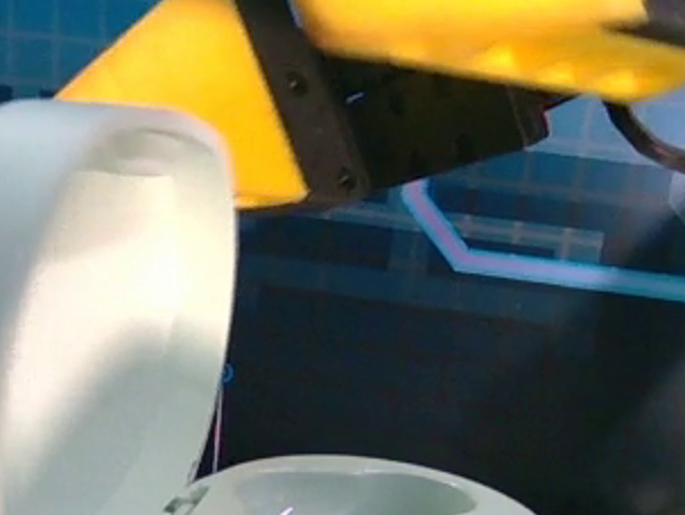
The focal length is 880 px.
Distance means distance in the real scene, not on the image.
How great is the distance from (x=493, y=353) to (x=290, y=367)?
0.16 metres

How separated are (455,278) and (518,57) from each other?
57.4 cm

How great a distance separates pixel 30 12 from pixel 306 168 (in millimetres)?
560

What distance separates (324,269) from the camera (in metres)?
0.69

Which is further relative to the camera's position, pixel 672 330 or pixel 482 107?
pixel 672 330

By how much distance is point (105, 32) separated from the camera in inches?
27.18

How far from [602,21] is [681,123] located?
584mm

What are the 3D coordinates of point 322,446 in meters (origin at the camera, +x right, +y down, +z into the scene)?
(-0.017, 0.157, 0.718)

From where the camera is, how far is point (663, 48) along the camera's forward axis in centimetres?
11.1

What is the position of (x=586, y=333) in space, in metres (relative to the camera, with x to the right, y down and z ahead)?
(0.187, 0.059, 0.671)

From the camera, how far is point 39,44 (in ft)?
2.29

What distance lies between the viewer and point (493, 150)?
0.634 feet

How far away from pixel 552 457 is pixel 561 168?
226 millimetres

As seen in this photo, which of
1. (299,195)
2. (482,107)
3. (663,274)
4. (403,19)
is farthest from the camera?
(663,274)

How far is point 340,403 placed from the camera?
710mm

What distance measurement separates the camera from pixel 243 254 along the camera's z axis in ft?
2.30

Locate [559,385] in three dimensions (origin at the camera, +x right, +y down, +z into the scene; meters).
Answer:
(0.169, 0.100, 0.680)

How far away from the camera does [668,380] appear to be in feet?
2.19

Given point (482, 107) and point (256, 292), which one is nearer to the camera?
point (482, 107)

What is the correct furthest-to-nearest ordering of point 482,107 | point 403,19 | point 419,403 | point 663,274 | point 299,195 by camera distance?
1. point 419,403
2. point 663,274
3. point 299,195
4. point 482,107
5. point 403,19

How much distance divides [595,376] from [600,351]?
20 millimetres

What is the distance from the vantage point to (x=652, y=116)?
25.32 inches
